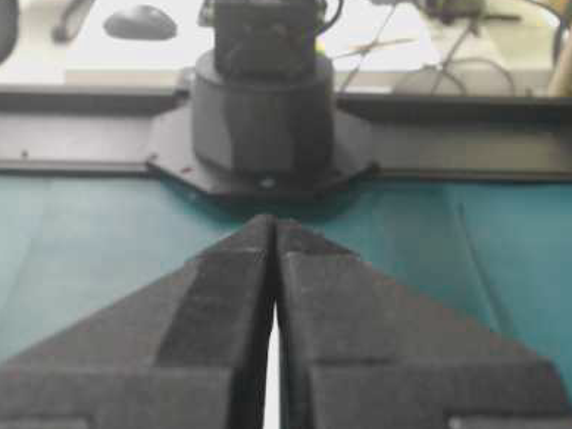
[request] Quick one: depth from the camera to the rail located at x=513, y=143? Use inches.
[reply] It's roughly 29.4 in from the lens.
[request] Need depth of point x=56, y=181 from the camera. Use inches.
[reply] It's about 26.7 in away.
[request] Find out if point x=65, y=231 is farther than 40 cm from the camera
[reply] Yes.
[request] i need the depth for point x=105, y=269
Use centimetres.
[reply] Somewhere near 58.1 cm.
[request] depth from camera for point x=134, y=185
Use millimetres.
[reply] I'd say 671 mm.
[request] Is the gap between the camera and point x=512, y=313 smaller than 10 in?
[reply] No.
